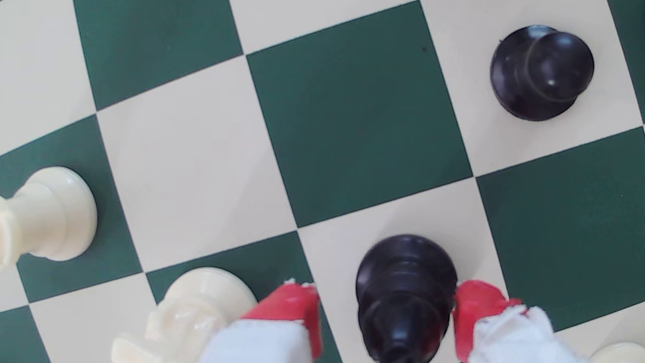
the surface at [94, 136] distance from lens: 0.14 m
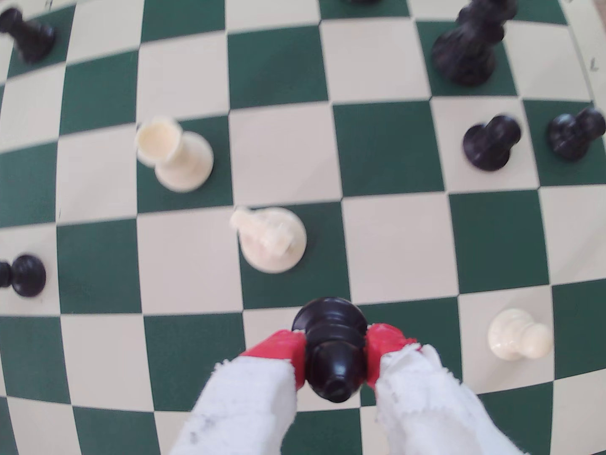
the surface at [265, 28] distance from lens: 0.19 m
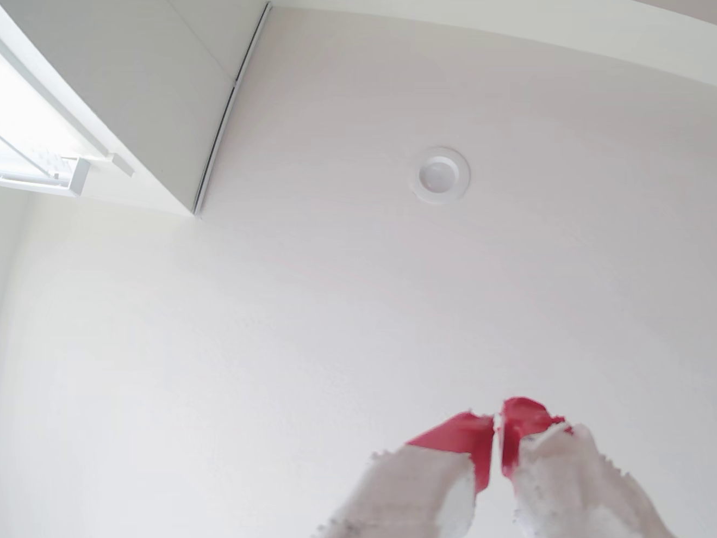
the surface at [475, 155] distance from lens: 1.14 m
